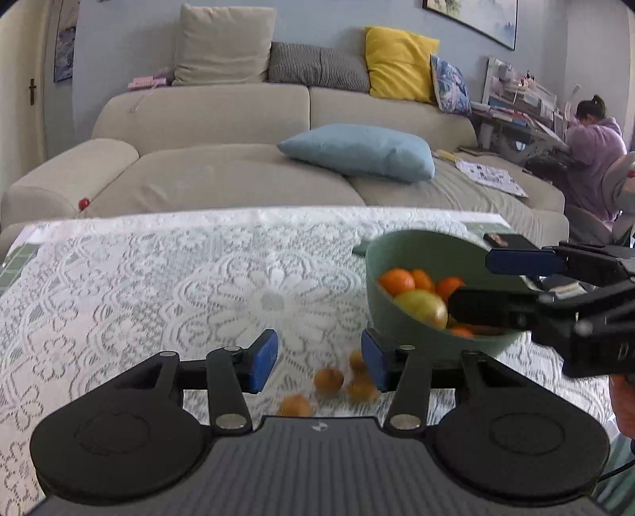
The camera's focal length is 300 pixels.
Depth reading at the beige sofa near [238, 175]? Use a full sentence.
In this image, the depth of the beige sofa near [238, 175] is roughly 711 mm.
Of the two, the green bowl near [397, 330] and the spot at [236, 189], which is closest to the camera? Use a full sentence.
Comparing the green bowl near [397, 330] with the spot at [236, 189], the nearer to the camera is the green bowl near [397, 330].
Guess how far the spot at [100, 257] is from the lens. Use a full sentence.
The range from the camera to the spot at [100, 257] is 378 mm.
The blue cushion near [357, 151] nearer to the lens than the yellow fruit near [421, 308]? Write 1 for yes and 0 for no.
0
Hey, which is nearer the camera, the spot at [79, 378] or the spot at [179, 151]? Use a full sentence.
Comparing the spot at [79, 378] with the spot at [179, 151], the nearer to the camera is the spot at [79, 378].
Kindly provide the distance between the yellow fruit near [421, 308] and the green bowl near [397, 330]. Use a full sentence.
The straight-line distance between the yellow fruit near [421, 308] and the green bowl near [397, 330] is 42 mm.
